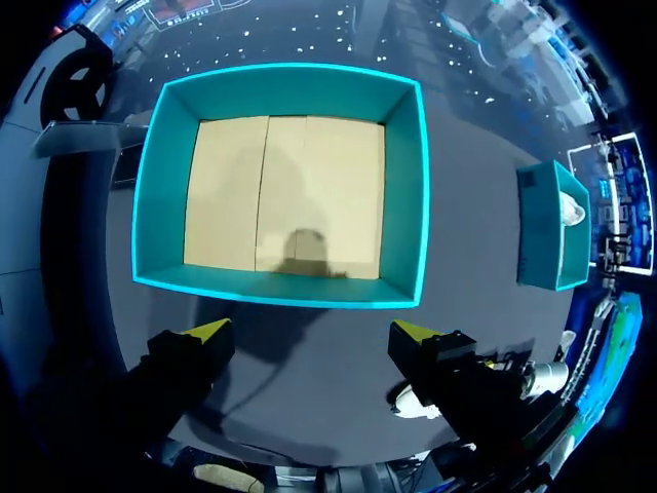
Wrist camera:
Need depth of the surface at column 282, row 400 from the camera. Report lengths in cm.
37
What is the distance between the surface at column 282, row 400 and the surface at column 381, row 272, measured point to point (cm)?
34
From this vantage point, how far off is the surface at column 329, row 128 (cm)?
34
